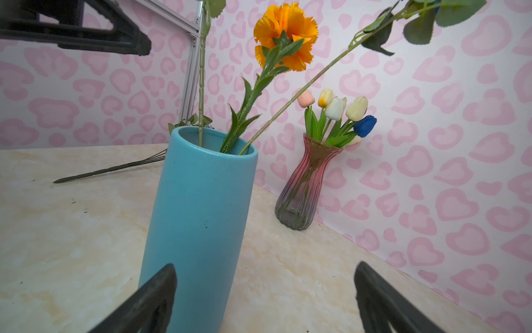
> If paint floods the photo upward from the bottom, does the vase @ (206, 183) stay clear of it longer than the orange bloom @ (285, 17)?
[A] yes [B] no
B
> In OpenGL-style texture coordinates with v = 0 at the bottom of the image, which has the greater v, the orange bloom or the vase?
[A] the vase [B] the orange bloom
B
